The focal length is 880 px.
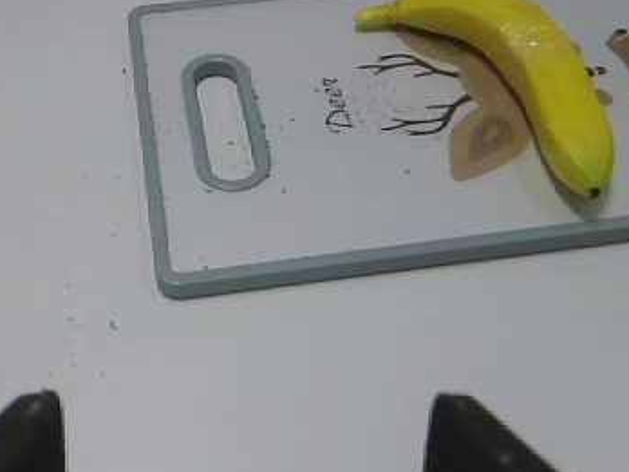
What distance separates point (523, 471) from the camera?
0.323 ft

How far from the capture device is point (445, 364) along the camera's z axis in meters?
0.41

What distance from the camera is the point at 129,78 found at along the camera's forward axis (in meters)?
0.52

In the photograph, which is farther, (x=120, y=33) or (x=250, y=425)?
(x=120, y=33)

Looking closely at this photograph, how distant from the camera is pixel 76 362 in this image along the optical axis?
0.40 metres

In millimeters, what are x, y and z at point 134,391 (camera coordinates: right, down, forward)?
(-79, 69, 388)

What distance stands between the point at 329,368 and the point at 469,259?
0.308ft

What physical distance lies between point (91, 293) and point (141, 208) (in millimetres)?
58

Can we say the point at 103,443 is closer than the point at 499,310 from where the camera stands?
Yes

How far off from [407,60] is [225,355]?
0.23 metres

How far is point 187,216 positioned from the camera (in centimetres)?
44.8

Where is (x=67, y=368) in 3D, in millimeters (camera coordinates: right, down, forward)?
(-111, 60, 394)

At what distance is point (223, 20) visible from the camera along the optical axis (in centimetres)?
55.3

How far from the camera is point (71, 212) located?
45.3cm

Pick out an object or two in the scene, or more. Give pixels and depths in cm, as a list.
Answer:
- board [168, 178]: 46.5 cm

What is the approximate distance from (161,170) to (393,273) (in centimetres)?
13.4

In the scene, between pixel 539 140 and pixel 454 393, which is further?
pixel 539 140

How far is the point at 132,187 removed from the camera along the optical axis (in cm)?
46.6
